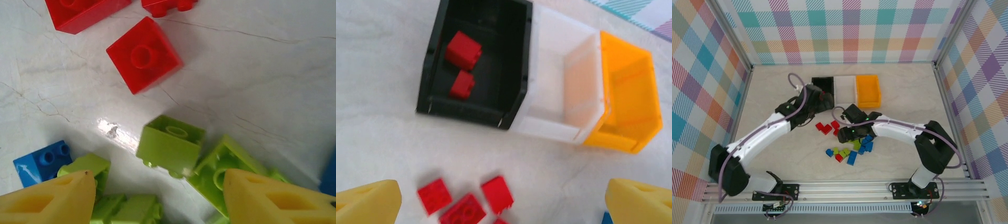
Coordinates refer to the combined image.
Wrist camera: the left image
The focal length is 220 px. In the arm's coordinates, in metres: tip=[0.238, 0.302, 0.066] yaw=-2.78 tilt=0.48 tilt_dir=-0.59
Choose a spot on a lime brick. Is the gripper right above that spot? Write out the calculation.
Lime brick: pixel (171, 144)
Going straight down, the gripper lands at: (170, 162)
Error right in the image ≈ 0.000 m
Error up in the image ≈ 0.009 m
Image right, in the arm's axes = (cos(yaw), sin(yaw)) = (cos(-2.78), sin(-2.78)) = (-0.935, -0.354)
Image up, in the arm's axes = (-sin(yaw), cos(yaw)) = (0.354, -0.935)
Move = error right × image right + error up × image up = 0.000 × (-0.935, -0.354) + 0.009 × (0.354, -0.935) = (0.003, -0.008) m
Goal = tip + move = (0.238, 0.302) + (0.003, -0.008) = (0.241, 0.294) m
Distance to move = √(0.003² + (-0.008)²) = 0.009 m
Lined up (within 0.02 m)? 0.009 < 0.02, so yes
